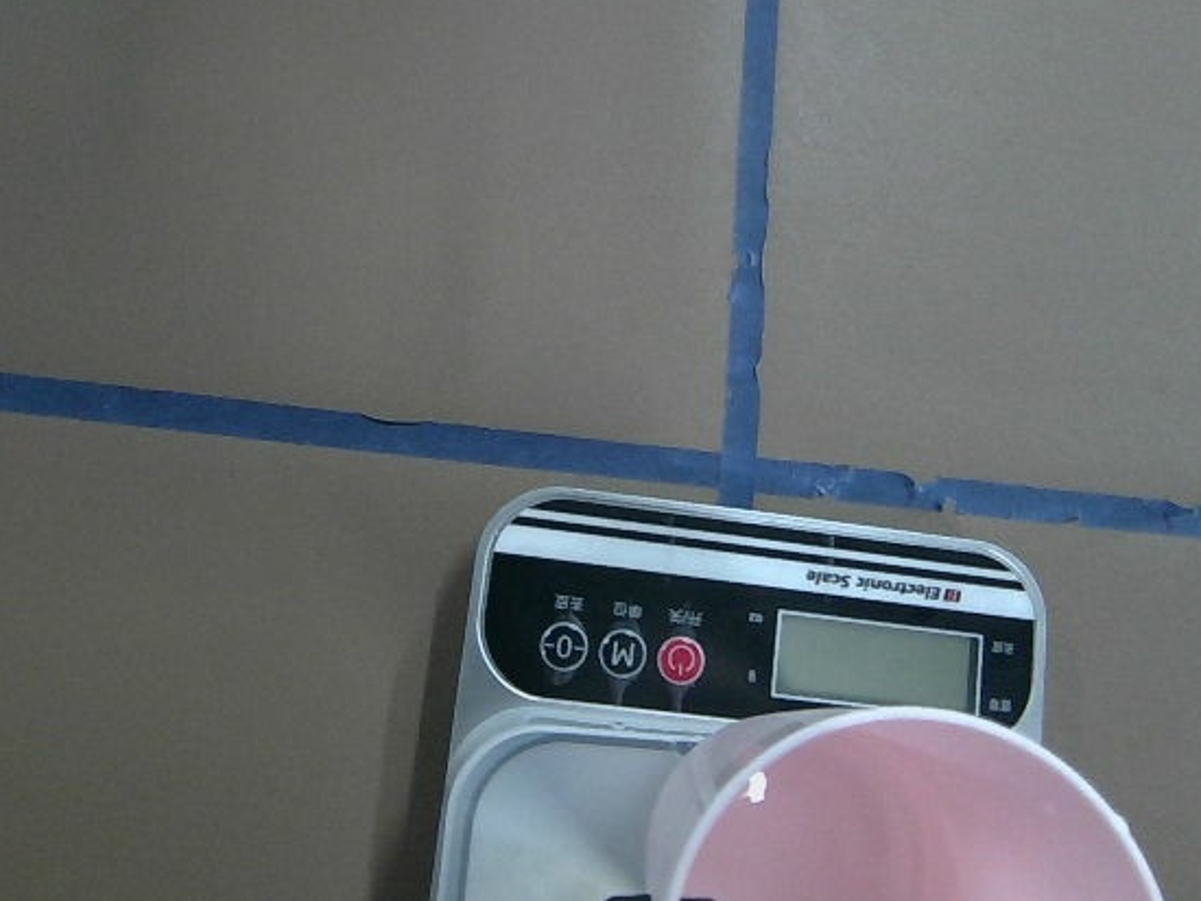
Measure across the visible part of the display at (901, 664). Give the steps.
Physical size ≈ 5.4 cm
Endpoints: (775, 653), (977, 671)
Apparent size = sqrt((977 - 775)^2 + (671 - 653)^2) = 203 px
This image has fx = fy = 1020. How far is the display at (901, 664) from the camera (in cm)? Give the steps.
Distance from the camera = focal length * physical size / apparent size = 1020 * 5.4 / 203 = 27.1 cm
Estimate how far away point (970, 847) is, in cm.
21.5
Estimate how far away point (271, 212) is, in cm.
27.5
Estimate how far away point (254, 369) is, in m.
0.268
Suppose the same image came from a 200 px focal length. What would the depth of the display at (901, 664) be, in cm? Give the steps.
Distance from the camera = focal length * physical size / apparent size = 200 * 5.4 / 203 = 5.3 cm
